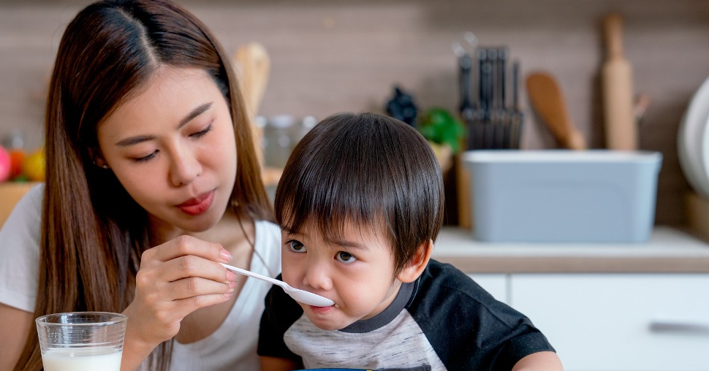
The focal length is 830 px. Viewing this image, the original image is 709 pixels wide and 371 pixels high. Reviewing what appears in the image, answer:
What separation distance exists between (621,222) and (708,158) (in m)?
0.29

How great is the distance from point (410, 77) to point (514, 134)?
0.35m

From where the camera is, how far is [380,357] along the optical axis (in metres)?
1.09

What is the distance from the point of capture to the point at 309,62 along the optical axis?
249 centimetres

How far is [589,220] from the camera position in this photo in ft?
6.62

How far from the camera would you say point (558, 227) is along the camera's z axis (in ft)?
6.65

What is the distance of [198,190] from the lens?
3.81 feet

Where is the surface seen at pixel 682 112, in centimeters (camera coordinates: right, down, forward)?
(96, -22, 245)

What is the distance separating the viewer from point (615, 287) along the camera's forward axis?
73.6 inches

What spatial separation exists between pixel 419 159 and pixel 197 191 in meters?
0.33

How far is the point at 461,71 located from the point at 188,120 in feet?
4.38

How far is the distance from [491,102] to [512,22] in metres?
0.27

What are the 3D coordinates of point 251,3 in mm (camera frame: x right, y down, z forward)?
(-309, -544, 2464)

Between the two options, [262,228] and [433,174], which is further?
[262,228]

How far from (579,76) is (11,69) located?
1699 millimetres

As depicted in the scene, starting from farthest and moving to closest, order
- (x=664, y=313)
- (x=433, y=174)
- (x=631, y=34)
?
(x=631, y=34)
(x=664, y=313)
(x=433, y=174)

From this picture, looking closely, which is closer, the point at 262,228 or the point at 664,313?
the point at 262,228

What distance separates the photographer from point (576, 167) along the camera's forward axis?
201 centimetres

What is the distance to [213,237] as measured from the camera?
139 cm

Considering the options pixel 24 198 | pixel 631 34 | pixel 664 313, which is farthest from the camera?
pixel 631 34

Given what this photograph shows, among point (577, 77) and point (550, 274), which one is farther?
point (577, 77)

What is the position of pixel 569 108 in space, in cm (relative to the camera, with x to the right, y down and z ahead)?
(64, -23, 247)

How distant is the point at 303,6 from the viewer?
2.47 m
